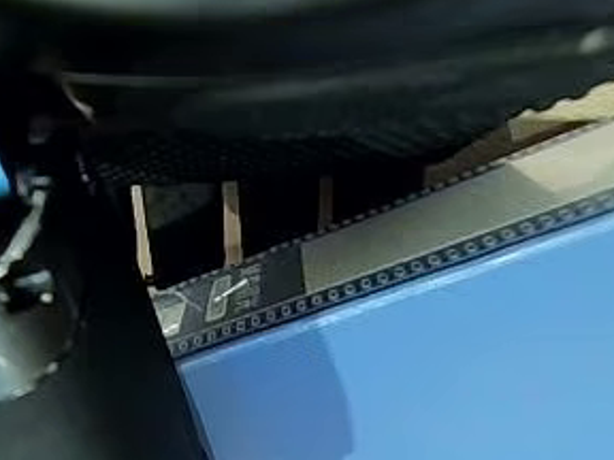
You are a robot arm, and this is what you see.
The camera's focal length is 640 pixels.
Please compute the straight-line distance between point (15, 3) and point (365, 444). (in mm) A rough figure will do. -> 67
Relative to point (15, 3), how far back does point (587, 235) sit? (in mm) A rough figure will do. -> 27
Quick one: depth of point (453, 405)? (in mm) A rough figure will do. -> 85
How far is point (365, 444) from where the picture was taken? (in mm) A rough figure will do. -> 88
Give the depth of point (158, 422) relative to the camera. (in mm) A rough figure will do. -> 62
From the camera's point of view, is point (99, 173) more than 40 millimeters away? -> yes
